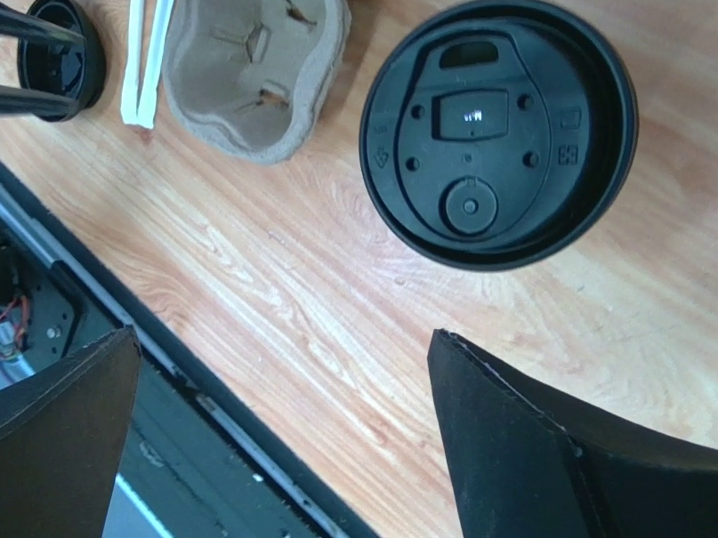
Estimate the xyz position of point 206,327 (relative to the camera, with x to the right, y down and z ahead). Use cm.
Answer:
(-10.9, 4.2, 39.8)

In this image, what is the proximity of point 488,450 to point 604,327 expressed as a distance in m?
0.192

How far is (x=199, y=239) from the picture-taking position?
0.386m

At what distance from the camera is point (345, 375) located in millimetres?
351

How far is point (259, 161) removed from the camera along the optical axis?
11.53 inches

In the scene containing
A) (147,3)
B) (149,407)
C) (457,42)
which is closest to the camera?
(457,42)

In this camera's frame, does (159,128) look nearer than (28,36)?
No

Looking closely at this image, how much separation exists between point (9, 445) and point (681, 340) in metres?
0.268

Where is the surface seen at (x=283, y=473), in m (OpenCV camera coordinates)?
(-0.054, 0.144, 0.396)

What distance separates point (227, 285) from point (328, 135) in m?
0.126

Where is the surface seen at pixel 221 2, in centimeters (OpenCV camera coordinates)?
(-7.5, -14.3, 30.2)

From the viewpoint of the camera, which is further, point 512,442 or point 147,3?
point 147,3

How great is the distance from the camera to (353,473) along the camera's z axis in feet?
1.186

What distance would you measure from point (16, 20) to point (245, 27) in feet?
0.482

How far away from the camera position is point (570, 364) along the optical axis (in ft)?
0.950

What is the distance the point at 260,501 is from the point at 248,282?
16.1cm

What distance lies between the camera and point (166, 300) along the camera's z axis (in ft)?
1.354

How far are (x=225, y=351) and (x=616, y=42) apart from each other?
0.287 meters

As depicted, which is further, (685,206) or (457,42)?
(685,206)

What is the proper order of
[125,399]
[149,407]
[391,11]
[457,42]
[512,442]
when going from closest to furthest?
[512,442]
[125,399]
[457,42]
[391,11]
[149,407]

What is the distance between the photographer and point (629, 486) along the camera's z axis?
6.6 cm

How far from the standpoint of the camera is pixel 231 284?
37.9 centimetres

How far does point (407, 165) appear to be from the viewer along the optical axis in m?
0.199
